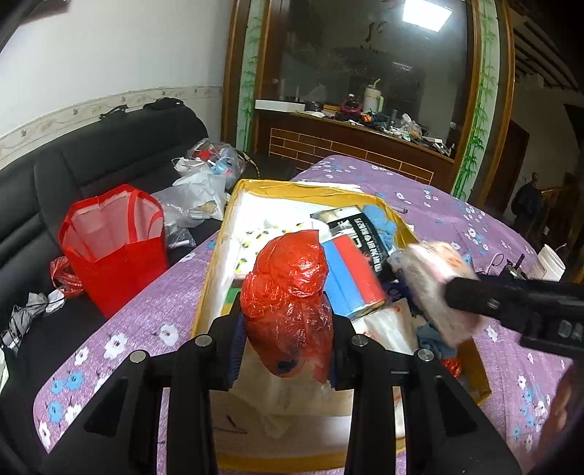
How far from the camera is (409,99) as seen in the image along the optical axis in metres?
0.957

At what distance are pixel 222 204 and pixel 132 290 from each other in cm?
63.2

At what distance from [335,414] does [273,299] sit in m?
0.100

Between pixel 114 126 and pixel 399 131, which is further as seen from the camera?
pixel 399 131

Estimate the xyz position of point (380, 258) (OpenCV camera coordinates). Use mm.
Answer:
(107, 21, 222)

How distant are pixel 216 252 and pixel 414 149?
118.3 centimetres

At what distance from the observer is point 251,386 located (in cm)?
12.4

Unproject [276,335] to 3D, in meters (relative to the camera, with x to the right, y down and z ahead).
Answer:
(-0.001, 0.038, 0.082)

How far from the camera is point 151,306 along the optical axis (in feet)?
0.568

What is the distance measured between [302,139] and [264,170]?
30.0 centimetres

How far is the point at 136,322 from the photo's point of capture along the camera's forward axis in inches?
6.19

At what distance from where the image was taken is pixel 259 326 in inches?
3.49

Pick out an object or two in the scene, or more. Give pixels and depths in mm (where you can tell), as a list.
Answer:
- crumpled red plastic bag (288, 300): 91 mm
- black sofa (73, 172)
- red-and-blue pack (352, 278): 189 mm
- white jar (551, 261)
- red tote bag (113, 241): 466 mm
- yellow-rimmed tray (219, 256): 193 mm

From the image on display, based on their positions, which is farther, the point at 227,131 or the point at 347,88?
the point at 227,131

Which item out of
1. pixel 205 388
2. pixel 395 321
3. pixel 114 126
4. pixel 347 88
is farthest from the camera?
pixel 347 88

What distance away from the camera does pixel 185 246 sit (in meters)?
0.736

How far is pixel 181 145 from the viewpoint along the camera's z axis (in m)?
1.045

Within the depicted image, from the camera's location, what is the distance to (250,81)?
4.096 feet
